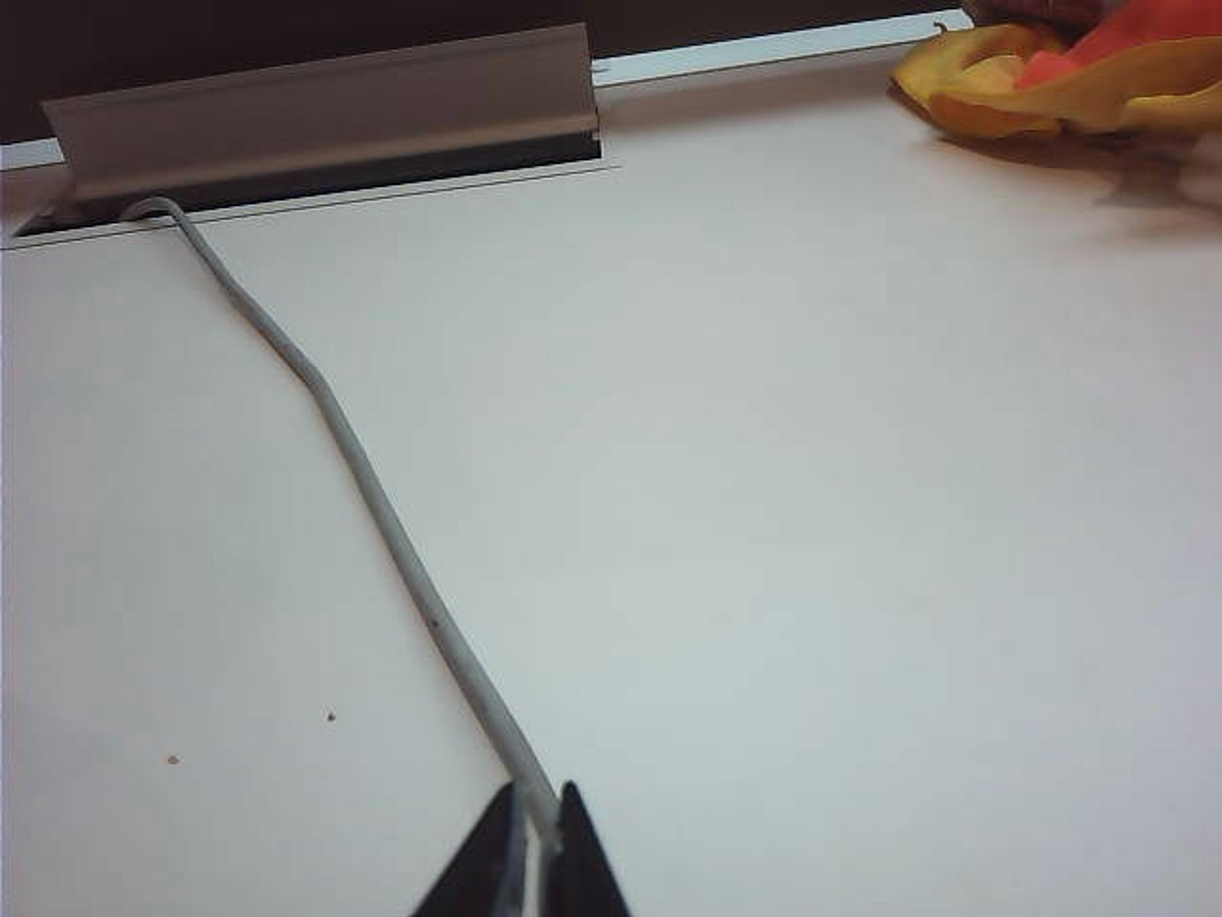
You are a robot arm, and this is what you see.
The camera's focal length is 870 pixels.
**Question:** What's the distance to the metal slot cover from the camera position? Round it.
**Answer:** About 24 inches

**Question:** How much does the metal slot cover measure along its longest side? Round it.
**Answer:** About 15 inches

